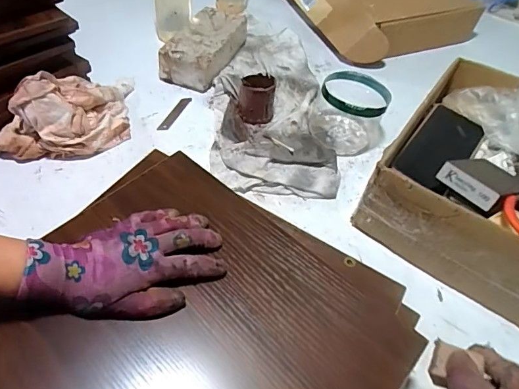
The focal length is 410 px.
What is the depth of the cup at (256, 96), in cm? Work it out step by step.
Edge pixels: (255, 74), (255, 125)
Actual size ~ 8.9 cm
Size in pixels = 125 - 74 = 51 px
Distance from the camera = focal length * actual size / size in pixels = 410 * 8.9 / 51 = 71.5 cm
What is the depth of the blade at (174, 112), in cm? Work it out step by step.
Edge pixels: (188, 97), (160, 131)
Actual size ~ 7.8 cm
Size in pixels = sqrt((188 - 160)**2 + (131 - 97)**2) = 44 px
Distance from the camera = focal length * actual size / size in pixels = 410 * 7.8 / 44 = 72.7 cm
